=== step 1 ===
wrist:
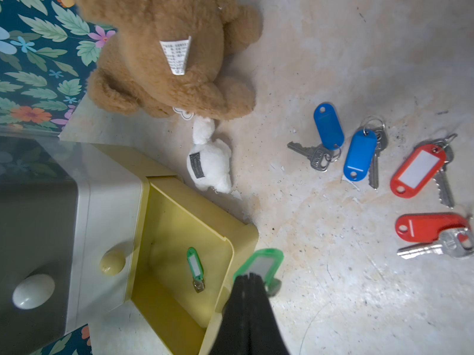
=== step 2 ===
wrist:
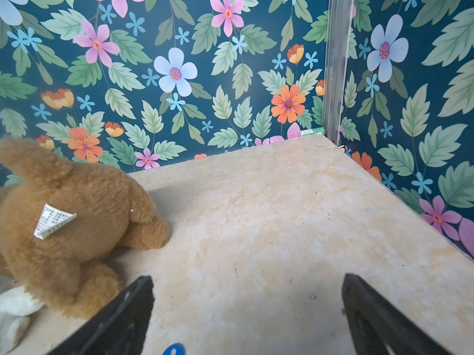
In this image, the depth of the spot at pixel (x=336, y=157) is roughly 410 millimeters.
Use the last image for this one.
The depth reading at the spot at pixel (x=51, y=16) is 373 millimeters.
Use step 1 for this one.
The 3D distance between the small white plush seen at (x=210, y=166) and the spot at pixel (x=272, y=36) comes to 168 millimeters.
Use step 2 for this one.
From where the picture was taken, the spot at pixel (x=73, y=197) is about 191 millimeters away.
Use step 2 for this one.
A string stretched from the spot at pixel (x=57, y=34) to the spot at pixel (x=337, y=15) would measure 545 millimeters.
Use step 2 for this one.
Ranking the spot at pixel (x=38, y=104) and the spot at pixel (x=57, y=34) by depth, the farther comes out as the spot at pixel (x=38, y=104).
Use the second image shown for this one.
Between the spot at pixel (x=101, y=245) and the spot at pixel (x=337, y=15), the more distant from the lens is the spot at pixel (x=337, y=15).
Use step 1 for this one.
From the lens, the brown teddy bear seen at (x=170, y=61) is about 172 millimeters away.
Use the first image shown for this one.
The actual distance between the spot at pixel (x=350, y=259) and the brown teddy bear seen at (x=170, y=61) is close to 248 millimeters.
